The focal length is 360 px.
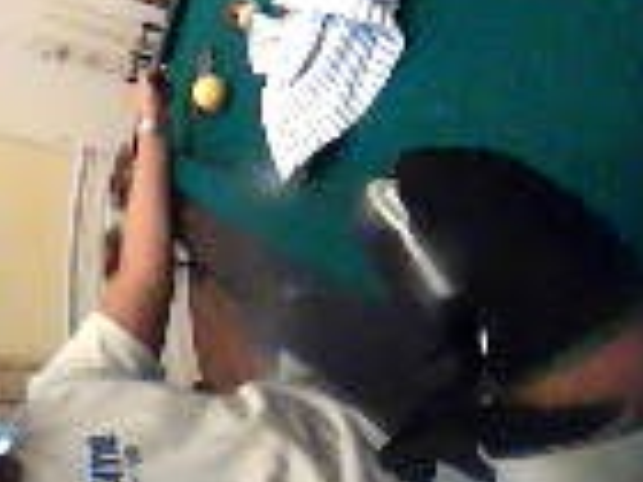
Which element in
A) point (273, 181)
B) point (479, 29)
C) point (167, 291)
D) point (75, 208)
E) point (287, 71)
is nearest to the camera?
point (479, 29)

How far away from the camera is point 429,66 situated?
0.817ft

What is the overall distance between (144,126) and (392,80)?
52.1 cm

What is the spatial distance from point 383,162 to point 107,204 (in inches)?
107.31

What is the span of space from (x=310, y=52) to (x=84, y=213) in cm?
267.6

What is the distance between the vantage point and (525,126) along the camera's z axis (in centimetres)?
19.7

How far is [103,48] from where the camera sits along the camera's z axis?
2320 millimetres

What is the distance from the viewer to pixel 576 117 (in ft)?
0.560

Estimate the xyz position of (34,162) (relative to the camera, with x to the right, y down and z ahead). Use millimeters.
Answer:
(-2111, -370, 2180)

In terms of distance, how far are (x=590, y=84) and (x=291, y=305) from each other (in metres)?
0.282

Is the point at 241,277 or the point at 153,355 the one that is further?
the point at 153,355

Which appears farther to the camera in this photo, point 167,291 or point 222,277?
point 167,291

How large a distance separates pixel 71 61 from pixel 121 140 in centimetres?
75.9

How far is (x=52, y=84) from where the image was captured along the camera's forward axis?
7.220ft

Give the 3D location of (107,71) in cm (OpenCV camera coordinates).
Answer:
(-178.0, -121.8, 240.1)

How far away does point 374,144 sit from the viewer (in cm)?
29.9

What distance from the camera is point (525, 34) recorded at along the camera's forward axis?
185 mm

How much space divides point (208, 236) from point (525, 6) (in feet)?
1.427

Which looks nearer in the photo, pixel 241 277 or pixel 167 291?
pixel 241 277

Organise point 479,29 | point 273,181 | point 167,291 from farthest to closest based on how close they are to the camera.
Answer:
point 167,291 → point 273,181 → point 479,29

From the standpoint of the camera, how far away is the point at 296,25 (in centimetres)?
32.0

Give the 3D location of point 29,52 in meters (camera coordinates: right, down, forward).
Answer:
(-2.336, -1.196, 2.024)

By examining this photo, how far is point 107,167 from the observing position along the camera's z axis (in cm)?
249.1
